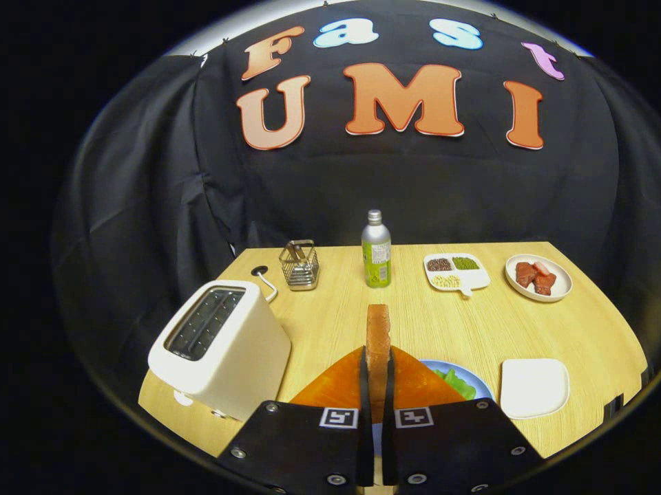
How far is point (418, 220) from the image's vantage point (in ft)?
2.321

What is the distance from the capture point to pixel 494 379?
0.224 meters

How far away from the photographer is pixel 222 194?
0.880 meters

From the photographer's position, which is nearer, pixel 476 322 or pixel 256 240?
pixel 476 322

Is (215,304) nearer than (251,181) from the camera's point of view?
Yes

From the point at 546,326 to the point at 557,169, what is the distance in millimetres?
643

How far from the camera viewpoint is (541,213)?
0.542 meters

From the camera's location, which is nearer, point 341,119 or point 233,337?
point 233,337

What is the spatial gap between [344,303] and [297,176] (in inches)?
21.01

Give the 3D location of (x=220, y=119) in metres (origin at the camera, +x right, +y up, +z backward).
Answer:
(-0.499, 0.606, -0.708)

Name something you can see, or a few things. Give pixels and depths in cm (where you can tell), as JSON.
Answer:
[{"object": "green bottle", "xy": [376, 251], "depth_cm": 45.5}, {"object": "white square tray", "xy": [534, 386], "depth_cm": 16.8}, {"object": "leafy greens", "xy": [456, 381], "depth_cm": 22.7}, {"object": "white toaster", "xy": [224, 344], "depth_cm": 20.7}, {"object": "wire holder", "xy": [299, 265]}, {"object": "wooden table", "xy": [427, 323], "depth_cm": 38.0}]

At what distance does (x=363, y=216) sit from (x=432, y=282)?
378 millimetres

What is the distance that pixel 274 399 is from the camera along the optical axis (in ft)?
0.843

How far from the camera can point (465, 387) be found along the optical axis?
0.213 meters

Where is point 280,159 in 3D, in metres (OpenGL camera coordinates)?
(-0.192, 0.357, -0.743)

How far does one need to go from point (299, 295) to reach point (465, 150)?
2.184 ft

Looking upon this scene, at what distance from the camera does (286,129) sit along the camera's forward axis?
66.4 cm

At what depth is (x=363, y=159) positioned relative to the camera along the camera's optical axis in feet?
2.149
